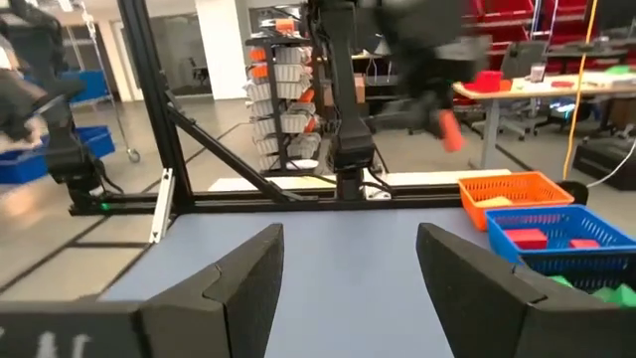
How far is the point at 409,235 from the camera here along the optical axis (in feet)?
1.812

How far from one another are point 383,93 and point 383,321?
4.026 m

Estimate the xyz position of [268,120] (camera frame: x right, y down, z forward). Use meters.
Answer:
(-0.435, -0.523, 2.800)

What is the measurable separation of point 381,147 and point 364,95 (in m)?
0.839

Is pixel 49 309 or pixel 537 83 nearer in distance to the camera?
pixel 49 309

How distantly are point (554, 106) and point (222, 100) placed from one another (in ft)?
15.030

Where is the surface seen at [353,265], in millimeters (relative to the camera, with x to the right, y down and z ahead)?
(53, 129, 492)

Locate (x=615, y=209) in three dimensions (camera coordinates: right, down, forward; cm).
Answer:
(199.8, 19.1, 214.4)

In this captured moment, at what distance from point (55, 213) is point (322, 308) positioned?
3.309m

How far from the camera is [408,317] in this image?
1.282 feet

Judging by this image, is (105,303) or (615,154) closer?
(105,303)

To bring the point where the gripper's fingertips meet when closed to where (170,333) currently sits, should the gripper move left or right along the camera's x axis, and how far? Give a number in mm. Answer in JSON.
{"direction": "left", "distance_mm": 29}

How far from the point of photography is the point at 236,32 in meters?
4.609

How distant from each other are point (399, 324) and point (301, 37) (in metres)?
2.760

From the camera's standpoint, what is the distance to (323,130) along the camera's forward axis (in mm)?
3840

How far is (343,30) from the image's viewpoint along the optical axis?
58.6cm

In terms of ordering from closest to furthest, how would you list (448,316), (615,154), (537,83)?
(448,316) < (537,83) < (615,154)

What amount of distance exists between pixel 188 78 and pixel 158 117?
472.6cm

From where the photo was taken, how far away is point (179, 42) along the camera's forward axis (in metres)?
4.631

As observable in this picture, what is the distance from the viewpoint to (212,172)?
3.076 metres

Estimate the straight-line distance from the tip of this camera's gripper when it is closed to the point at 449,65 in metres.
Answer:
0.349

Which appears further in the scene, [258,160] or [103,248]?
[258,160]

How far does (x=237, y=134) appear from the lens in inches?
155.88

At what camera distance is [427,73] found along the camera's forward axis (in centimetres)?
39.9

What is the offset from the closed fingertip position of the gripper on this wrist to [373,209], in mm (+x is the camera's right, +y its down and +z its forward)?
(98, 38, 537)

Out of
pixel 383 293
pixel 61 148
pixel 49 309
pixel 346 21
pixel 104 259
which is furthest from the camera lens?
pixel 104 259

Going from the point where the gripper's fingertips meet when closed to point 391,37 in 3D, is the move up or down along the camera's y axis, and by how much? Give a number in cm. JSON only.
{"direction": "up", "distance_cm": 19.3}
